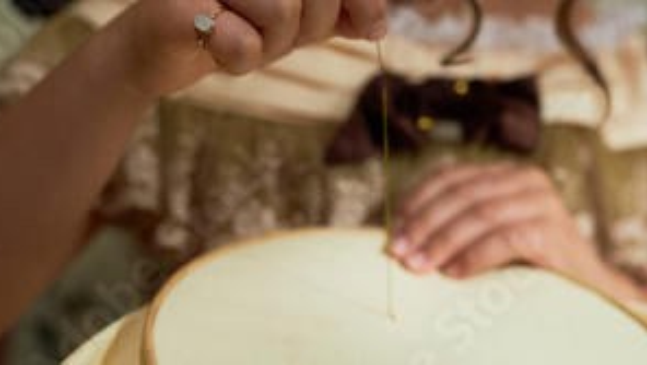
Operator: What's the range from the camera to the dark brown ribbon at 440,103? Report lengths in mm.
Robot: 649 mm.
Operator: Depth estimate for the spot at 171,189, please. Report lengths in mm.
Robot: 640 mm.
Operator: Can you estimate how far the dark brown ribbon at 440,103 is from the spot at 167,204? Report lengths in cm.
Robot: 19.1 cm.
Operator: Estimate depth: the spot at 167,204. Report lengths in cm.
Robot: 64.2 cm.
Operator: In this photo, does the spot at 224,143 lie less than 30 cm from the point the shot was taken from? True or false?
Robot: False.
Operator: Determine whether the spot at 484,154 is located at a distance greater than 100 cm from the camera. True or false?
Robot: False.
